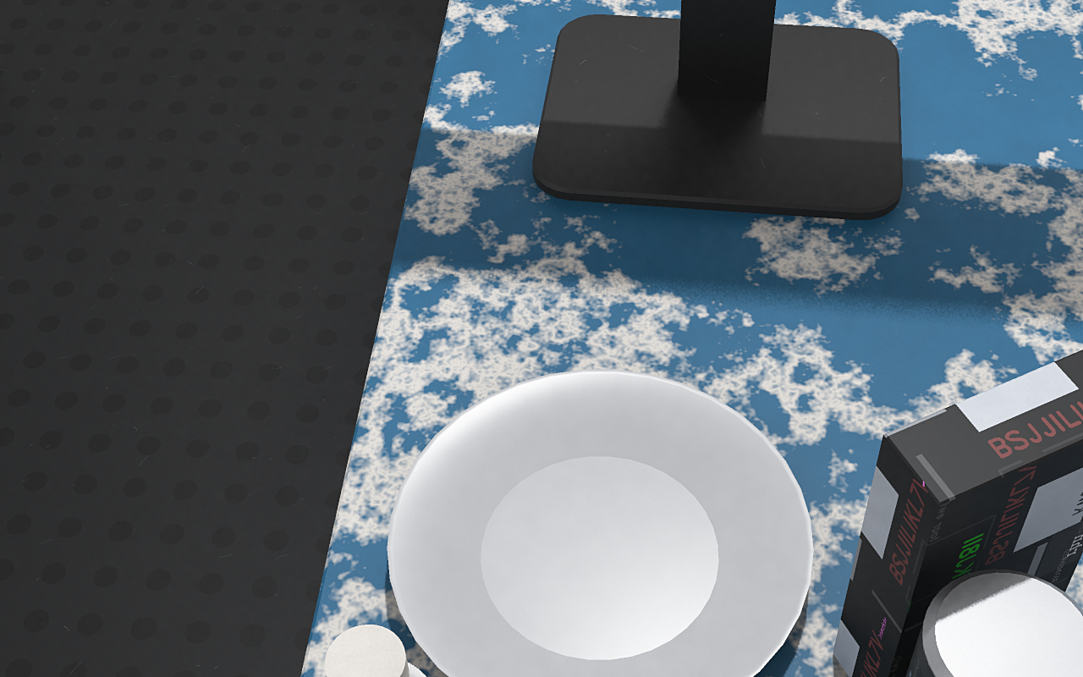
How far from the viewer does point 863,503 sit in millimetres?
742

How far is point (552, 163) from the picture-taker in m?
0.895

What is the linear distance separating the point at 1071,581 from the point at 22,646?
105.5 cm

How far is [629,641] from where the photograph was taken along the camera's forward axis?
0.692 meters

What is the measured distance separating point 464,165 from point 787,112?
201mm

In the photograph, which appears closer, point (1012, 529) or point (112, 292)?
point (1012, 529)

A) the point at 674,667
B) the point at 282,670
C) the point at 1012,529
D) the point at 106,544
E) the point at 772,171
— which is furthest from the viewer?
the point at 106,544

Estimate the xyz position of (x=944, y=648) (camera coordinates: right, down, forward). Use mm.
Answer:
(150, 115, 554)

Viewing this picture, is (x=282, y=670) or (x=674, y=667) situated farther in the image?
(x=282, y=670)

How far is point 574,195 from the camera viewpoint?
0.882 meters

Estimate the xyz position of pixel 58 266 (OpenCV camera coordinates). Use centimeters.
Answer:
(-56.8, -8.4, 175.5)

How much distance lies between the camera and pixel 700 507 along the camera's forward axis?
739 mm

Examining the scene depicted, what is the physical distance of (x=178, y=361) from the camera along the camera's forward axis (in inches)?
65.09

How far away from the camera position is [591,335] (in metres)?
0.819

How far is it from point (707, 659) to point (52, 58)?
1.609m

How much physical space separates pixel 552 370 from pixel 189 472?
2.778 feet

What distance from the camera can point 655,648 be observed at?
690 millimetres
